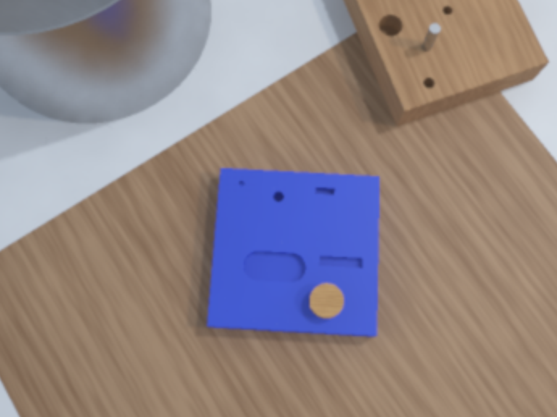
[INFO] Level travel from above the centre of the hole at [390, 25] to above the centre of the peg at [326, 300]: 22 centimetres
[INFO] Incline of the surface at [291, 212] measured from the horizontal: 0°
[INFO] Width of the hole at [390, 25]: 2 centimetres
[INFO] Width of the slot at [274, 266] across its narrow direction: 2 centimetres
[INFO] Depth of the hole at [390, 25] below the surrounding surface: 2 centimetres
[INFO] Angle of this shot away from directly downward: 13°
